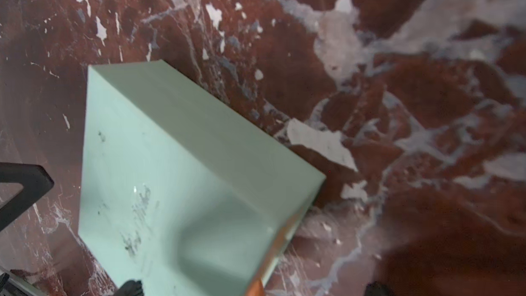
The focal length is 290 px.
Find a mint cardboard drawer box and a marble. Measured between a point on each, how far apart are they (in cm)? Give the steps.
Mint cardboard drawer box: at (198, 194), depth ≈ 8.8 cm
Marble: at (444, 34), depth ≈ 7.5 cm
Offset in the image plane ≈ 7.9 cm
Depth offset = 8.8 - 7.5 = 1.3 cm
Distance = √(offset in the image plane² + depth offset²) = √(7.9² + 1.3²) = 8.0 cm
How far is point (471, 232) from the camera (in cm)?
8.1
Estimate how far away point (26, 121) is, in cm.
25.1
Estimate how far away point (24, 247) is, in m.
0.349
